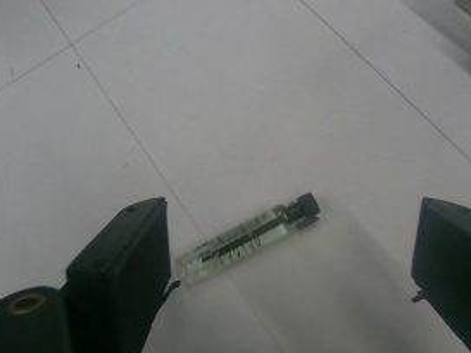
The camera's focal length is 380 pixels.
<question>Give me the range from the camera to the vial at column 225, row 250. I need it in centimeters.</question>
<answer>12.9 centimeters.</answer>
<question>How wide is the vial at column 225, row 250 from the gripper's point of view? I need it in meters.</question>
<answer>0.011 meters.</answer>
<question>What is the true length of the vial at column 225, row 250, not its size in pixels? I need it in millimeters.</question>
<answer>54 millimeters.</answer>
